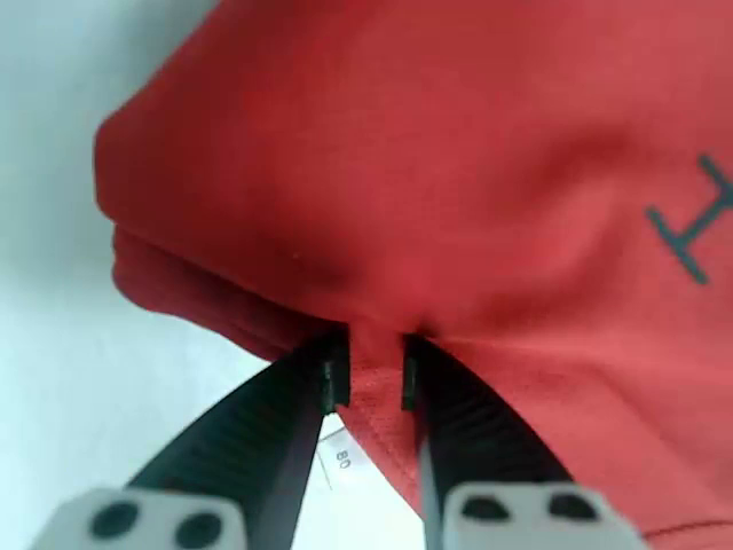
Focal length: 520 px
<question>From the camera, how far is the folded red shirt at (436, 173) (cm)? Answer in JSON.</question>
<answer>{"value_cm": 13.1}</answer>
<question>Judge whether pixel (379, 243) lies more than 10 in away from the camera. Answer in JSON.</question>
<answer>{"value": false}</answer>
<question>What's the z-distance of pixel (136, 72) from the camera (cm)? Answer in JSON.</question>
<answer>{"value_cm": 14.6}</answer>
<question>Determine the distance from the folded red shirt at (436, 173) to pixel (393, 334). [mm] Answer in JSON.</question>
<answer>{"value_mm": 47}</answer>
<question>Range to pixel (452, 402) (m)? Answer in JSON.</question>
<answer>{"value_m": 0.105}</answer>
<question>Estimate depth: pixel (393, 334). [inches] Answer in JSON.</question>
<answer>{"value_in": 5.9}</answer>
